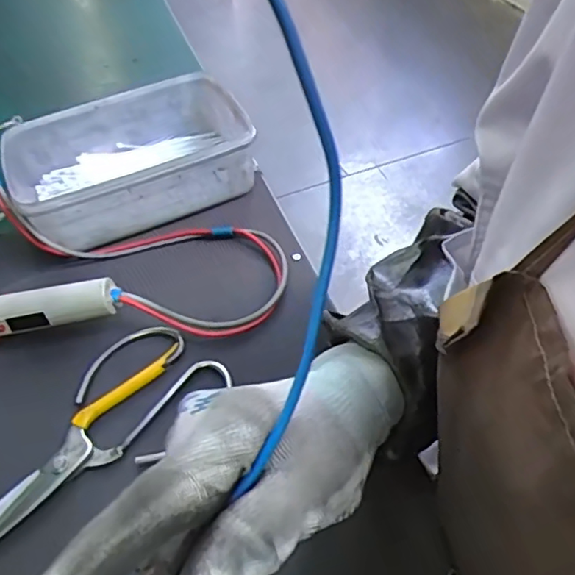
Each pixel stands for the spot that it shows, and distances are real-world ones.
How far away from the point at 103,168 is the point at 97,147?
25mm

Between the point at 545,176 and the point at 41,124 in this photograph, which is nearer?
the point at 545,176

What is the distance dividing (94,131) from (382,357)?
1.496 ft

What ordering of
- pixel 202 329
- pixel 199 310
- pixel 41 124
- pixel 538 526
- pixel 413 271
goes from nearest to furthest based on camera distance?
pixel 538 526 < pixel 413 271 < pixel 202 329 < pixel 199 310 < pixel 41 124

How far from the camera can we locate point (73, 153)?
1.993 ft

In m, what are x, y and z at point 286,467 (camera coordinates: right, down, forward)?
(0.000, 0.066, 0.212)

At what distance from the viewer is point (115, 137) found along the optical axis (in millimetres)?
618

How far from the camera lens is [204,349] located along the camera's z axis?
44.0 centimetres

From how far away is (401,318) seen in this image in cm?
30.3

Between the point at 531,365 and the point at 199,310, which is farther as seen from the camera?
the point at 199,310

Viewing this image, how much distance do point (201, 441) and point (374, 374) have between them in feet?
0.33

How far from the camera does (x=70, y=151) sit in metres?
0.60

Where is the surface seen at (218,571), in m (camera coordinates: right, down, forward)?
(-0.023, 0.094, 0.191)

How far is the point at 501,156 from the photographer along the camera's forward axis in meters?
0.26

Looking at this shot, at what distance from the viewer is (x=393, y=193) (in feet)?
5.37

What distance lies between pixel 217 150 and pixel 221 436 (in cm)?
35.5

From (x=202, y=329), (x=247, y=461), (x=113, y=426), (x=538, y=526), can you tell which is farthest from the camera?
(x=202, y=329)

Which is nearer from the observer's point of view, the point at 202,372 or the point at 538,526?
the point at 538,526

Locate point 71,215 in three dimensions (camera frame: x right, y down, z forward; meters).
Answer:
(-0.187, -0.062, 0.494)

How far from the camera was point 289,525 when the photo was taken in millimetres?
206

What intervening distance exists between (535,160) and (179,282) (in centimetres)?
36.0

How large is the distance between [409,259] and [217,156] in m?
0.24

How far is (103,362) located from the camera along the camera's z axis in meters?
0.44
